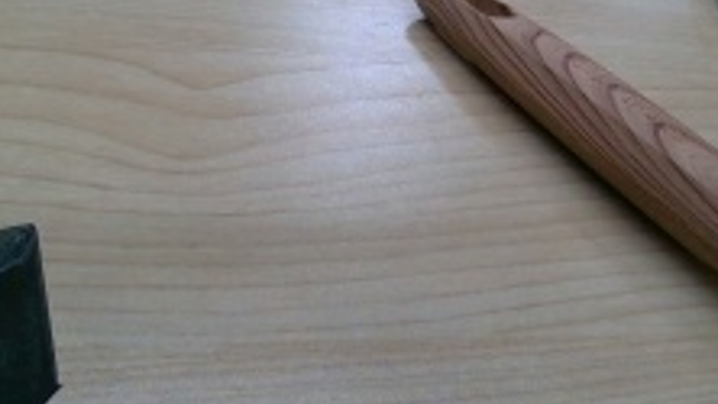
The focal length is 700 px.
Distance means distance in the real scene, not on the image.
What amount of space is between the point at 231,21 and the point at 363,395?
11.4cm

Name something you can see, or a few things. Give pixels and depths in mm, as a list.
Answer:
- wooden handle (609,134): 164 mm
- table (253,253): 141 mm

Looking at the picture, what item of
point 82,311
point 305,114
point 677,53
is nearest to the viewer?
point 82,311

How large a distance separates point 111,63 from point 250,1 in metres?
0.047

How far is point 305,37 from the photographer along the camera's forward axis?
0.634 ft

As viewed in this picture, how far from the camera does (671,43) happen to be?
224 millimetres

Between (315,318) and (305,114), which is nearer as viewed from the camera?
(315,318)

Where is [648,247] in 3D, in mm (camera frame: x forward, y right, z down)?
(161, 65, 10)

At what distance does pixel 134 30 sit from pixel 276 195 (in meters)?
0.067

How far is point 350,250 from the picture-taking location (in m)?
0.146

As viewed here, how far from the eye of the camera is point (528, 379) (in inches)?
5.19

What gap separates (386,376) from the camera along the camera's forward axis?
127mm

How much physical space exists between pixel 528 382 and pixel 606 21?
13.9 cm

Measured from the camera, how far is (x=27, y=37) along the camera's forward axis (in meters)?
0.174

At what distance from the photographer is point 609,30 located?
0.223 meters

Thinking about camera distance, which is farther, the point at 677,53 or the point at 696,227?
the point at 677,53

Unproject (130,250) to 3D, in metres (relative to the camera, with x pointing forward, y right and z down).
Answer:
(0.136, -0.045, 0.010)

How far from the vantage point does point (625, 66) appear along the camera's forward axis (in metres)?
0.211
